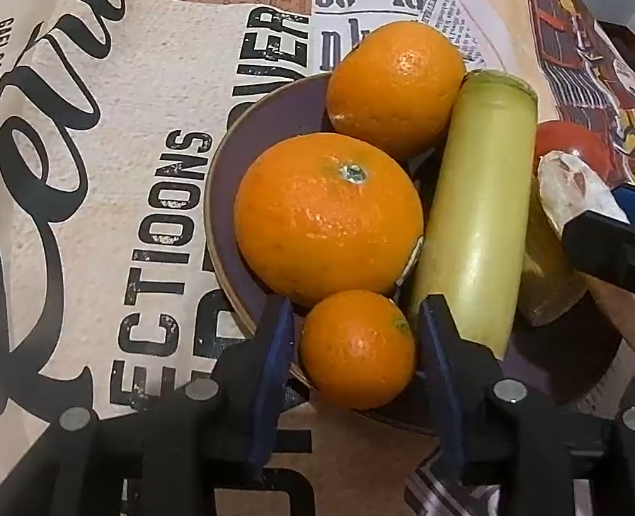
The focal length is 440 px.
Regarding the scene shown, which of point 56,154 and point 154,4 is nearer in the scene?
point 56,154

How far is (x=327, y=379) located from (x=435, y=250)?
0.055 meters

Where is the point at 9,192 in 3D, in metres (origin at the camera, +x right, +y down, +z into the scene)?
(-0.140, -0.023, 0.159)

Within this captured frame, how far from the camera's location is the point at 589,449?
0.063m

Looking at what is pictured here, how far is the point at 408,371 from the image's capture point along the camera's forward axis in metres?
0.113

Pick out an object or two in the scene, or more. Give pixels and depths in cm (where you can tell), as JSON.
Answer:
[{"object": "large orange", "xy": [328, 223], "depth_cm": 12.6}, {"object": "dark plate", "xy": [225, 159], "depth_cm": 17.1}, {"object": "long pale-green fruit", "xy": [481, 207], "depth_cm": 13.5}, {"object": "red tomato", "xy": [578, 150]}]

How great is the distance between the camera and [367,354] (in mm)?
107

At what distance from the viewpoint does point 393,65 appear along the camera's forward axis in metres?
0.159

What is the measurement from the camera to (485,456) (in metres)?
0.068

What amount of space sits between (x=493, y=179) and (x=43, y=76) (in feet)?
0.719

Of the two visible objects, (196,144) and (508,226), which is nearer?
(508,226)

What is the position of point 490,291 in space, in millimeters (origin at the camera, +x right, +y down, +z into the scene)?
(54, 12, 129)

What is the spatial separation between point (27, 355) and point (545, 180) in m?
0.202

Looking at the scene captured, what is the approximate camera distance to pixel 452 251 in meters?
0.134

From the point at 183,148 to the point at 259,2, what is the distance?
5.49 inches

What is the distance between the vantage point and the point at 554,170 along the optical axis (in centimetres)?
13.7

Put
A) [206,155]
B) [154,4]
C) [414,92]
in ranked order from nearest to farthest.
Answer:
[414,92], [206,155], [154,4]

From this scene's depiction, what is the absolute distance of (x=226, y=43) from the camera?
0.238 metres
